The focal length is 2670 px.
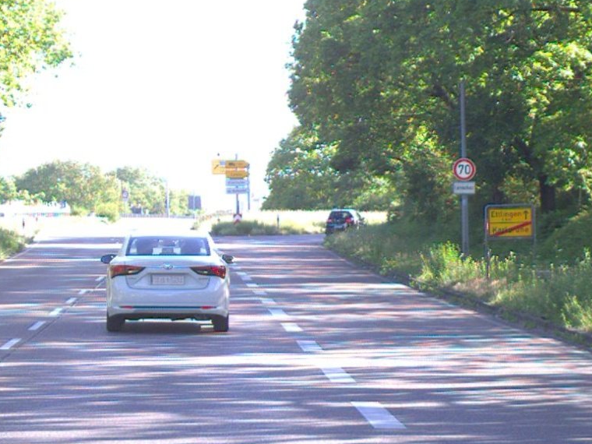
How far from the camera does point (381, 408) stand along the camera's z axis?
24021 mm

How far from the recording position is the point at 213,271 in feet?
122

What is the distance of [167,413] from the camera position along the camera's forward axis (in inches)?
921

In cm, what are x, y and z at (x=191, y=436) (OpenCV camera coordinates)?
(-81, 166, 2072)

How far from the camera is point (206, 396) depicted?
85.0 feet

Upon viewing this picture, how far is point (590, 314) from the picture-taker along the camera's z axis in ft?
130

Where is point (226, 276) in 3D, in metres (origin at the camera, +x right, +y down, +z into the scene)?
(-0.97, 0.76, 37.16)

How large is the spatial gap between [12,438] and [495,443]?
12.1 ft

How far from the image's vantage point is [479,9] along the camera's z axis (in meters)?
51.4

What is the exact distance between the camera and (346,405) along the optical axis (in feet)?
80.9

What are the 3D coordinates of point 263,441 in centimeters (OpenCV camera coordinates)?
(-25, 167, 2050)

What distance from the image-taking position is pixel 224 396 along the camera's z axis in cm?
2592

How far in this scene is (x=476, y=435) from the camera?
20997 millimetres
